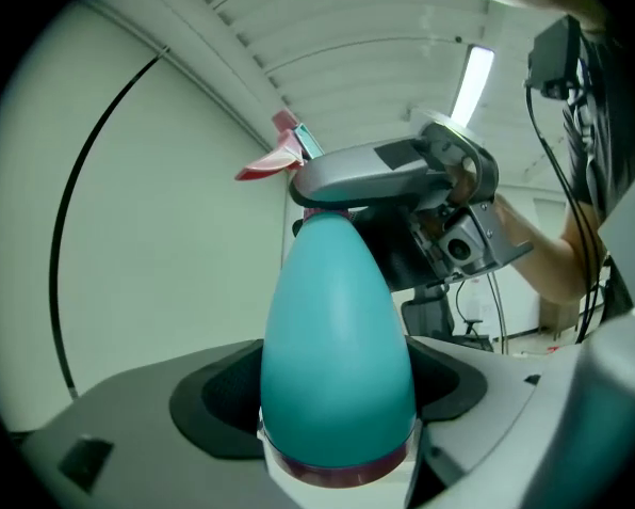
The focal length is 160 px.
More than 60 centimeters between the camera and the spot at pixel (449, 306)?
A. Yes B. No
A
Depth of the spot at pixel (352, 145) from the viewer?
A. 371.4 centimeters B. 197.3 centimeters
B
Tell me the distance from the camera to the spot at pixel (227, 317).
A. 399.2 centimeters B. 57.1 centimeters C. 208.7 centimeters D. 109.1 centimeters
D
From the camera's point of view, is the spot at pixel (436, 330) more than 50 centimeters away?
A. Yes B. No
A
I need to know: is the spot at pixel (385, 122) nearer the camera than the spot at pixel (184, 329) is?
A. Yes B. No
B
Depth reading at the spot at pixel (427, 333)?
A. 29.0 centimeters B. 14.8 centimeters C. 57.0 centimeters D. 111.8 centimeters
D
